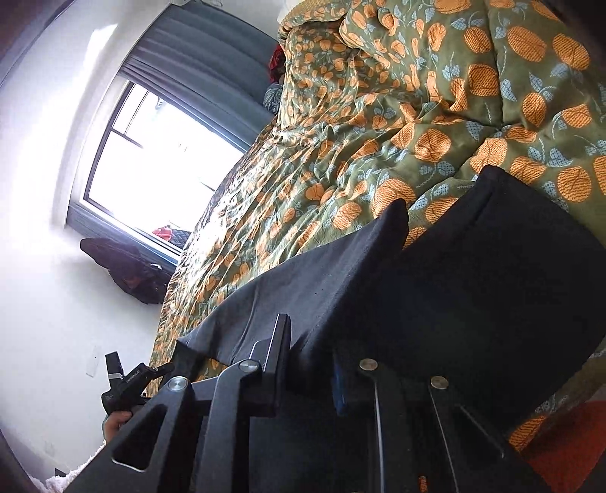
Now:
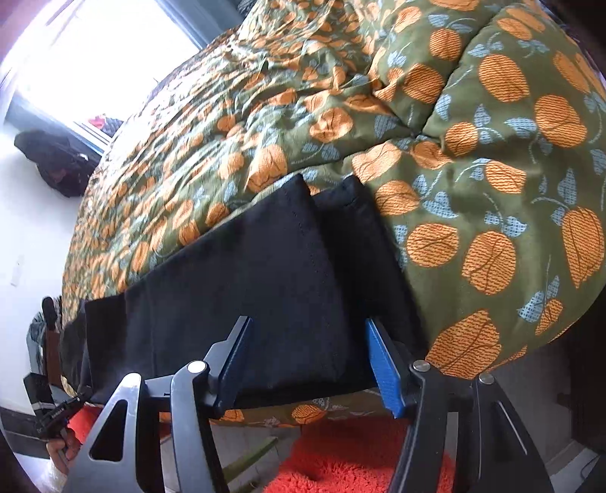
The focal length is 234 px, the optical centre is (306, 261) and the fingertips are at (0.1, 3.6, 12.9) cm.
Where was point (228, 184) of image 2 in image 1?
[355, 228]
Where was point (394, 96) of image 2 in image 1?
[468, 103]
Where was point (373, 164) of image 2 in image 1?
[491, 156]
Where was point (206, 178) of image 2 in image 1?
[321, 236]
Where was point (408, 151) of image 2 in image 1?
[507, 138]
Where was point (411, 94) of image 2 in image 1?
[480, 94]
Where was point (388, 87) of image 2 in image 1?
[458, 98]
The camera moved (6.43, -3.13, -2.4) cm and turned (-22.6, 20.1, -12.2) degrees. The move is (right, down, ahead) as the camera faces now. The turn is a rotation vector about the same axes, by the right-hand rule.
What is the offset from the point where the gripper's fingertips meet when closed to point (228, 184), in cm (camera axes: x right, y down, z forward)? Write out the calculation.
Match in image 1: (355, 228)
Lens distortion: too large to triangulate
Depth ≈ 21.6 cm
Right of the camera ≈ -7.8 cm
Down from the camera ≈ -7.7 cm
From the fingertips = (right, down, depth) - fingertips = (-7.8, -7.7, 21.6) - (0.1, 3.6, 12.9) = (-7.9, -11.3, 8.7) cm
Would the fingertips close on that exact spot? no
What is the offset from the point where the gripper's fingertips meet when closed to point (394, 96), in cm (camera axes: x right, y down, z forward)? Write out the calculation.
Match in image 1: (468, 103)
Lens distortion: too large to triangulate
Depth ≈ 15.3 cm
Right of the camera ≈ 7.6 cm
Down from the camera ≈ -14.1 cm
From the fingertips = (right, down, depth) - fingertips = (7.6, -14.1, 15.3) - (0.1, 3.6, 12.9) = (7.5, -17.7, 2.4) cm
Would the fingertips close on that exact spot? no
